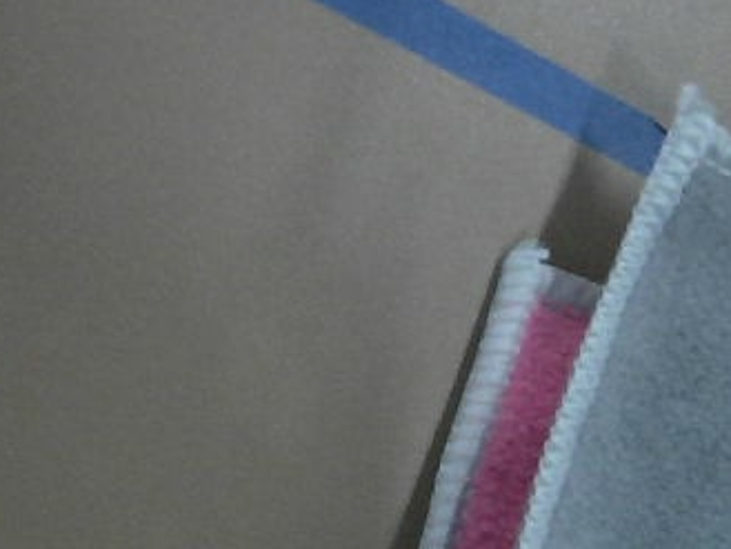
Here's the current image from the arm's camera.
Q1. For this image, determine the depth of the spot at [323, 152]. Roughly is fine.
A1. The spot at [323, 152] sits about 16 cm away.

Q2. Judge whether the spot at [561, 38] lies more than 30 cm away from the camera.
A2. No.

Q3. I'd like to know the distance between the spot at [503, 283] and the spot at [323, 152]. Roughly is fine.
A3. approx 4 cm

